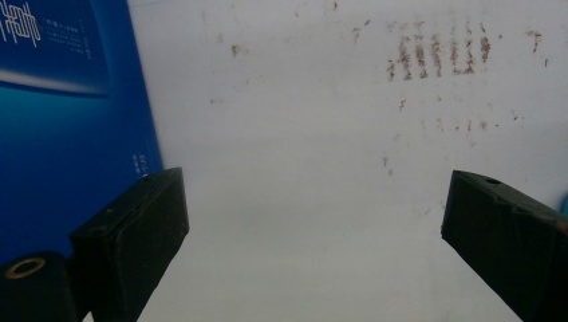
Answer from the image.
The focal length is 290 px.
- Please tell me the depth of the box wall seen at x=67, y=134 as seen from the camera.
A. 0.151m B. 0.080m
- A. 0.151m
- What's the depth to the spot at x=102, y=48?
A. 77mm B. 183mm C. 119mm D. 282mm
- B. 183mm
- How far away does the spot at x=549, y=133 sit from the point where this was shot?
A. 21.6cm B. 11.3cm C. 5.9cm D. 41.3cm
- A. 21.6cm
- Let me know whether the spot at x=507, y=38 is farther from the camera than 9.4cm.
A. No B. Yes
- B. Yes
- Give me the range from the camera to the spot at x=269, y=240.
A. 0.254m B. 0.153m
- A. 0.254m
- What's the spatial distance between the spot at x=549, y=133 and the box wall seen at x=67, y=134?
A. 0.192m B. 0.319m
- B. 0.319m
